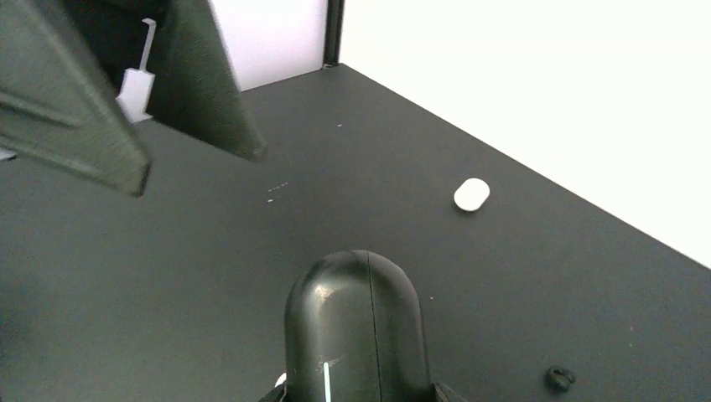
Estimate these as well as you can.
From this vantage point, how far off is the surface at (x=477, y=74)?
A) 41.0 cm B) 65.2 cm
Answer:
B)
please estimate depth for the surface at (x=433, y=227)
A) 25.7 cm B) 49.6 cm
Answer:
B)
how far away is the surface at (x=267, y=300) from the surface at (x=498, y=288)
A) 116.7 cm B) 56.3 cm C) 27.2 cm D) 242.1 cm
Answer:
C)
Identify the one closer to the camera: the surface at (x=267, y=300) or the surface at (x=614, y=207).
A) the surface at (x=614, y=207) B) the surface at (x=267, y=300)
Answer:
B)
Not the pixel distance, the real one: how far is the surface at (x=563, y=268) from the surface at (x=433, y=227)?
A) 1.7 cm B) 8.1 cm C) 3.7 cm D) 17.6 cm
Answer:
D)
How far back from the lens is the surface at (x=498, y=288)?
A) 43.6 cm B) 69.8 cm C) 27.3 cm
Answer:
A)
